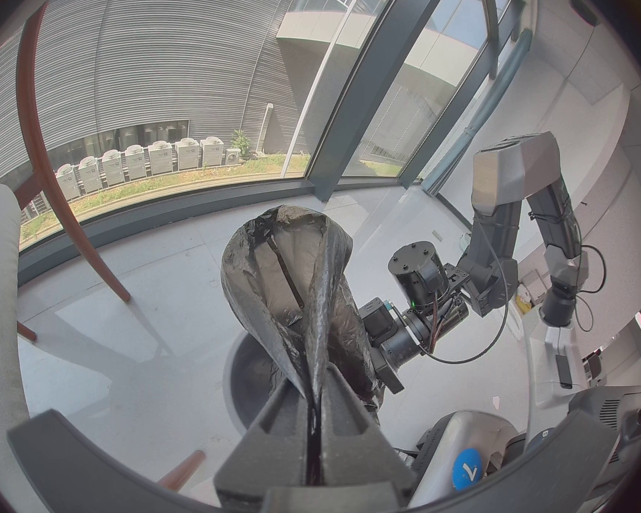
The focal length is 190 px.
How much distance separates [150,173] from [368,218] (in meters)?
1.085

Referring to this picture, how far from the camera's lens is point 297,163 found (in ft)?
3.039

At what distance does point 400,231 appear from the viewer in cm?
123.7

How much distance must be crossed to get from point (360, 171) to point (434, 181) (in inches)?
66.32

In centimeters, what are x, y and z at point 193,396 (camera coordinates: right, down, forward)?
(-27.5, 30.6, 30.1)

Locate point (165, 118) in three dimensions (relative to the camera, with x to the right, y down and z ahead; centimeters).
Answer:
(-45.0, -41.8, 38.4)

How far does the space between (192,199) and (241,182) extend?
23.7 cm

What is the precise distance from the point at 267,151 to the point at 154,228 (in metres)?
0.550

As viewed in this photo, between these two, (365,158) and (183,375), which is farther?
(365,158)

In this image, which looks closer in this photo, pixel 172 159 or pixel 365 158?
pixel 172 159

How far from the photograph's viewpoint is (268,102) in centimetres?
57.3

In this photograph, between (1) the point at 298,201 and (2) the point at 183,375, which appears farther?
(1) the point at 298,201

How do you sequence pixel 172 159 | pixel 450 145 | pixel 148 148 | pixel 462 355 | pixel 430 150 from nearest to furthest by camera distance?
1. pixel 148 148
2. pixel 172 159
3. pixel 462 355
4. pixel 430 150
5. pixel 450 145

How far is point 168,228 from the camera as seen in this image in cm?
54.2

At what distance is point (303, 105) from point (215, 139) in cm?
38.7

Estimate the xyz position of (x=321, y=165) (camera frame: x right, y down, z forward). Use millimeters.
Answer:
(11, -473, 945)

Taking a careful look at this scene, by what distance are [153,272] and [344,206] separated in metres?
0.985

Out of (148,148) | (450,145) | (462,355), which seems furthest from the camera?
(450,145)

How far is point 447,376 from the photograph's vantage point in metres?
0.618

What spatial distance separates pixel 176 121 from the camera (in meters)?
0.417

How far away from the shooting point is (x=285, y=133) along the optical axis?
74.1 cm

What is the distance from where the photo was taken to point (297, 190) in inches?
37.44

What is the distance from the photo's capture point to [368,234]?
101.6cm
